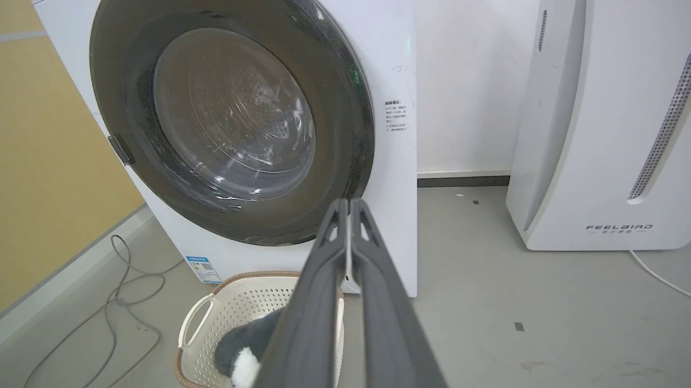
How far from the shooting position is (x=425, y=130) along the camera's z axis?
2.978 feet

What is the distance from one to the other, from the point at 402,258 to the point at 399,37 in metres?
0.41

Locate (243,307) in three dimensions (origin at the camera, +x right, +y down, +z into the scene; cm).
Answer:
(-24.1, 27.6, 62.3)

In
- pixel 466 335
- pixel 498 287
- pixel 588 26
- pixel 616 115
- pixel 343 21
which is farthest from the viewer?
pixel 498 287

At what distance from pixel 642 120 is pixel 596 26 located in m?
0.20

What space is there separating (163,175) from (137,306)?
524 mm

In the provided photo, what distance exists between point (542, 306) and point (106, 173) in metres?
1.47

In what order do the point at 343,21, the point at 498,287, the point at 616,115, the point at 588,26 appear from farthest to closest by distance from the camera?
1. the point at 498,287
2. the point at 616,115
3. the point at 588,26
4. the point at 343,21

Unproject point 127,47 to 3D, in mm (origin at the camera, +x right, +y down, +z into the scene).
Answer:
(-329, -218, 384)

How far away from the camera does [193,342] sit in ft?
1.64

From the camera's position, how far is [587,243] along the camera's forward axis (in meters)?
0.65

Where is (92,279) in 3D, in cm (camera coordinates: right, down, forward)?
(-90.0, 31.6, 90.3)

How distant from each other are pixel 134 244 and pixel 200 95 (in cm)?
90.2

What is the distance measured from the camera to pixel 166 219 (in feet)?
2.06

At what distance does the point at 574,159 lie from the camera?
0.53 metres

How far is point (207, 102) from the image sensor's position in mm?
488

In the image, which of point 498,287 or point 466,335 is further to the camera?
point 498,287

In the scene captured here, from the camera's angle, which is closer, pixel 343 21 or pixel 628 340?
pixel 343 21

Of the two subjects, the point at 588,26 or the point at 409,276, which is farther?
the point at 409,276

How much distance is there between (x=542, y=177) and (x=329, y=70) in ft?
1.86

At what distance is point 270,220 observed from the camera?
518 millimetres

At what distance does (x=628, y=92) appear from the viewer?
1.414ft

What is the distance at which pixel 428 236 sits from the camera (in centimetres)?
82.5
